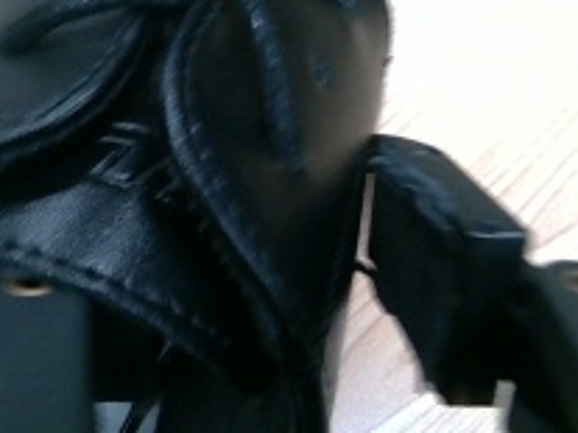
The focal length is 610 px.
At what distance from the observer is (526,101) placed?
0.633 feet

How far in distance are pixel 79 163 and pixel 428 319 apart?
0.05 meters

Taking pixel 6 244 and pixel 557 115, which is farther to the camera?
pixel 557 115

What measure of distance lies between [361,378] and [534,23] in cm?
12.2

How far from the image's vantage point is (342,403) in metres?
0.17

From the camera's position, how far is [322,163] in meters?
0.09

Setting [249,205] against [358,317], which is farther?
[358,317]

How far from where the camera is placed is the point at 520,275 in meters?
0.08

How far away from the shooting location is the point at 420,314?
0.298 ft

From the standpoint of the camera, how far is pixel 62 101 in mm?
71

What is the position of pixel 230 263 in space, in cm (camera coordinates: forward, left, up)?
(7.5, 0.7, -0.6)

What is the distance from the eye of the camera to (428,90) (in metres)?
0.18

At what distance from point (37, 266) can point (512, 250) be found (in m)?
0.06

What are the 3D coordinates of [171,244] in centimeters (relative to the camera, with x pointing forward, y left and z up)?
(7.4, 1.4, -0.3)

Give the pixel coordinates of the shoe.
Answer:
(110, 51)

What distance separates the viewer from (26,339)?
0.202 ft

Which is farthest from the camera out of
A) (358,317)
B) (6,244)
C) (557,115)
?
(557,115)

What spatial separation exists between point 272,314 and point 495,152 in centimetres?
13.2
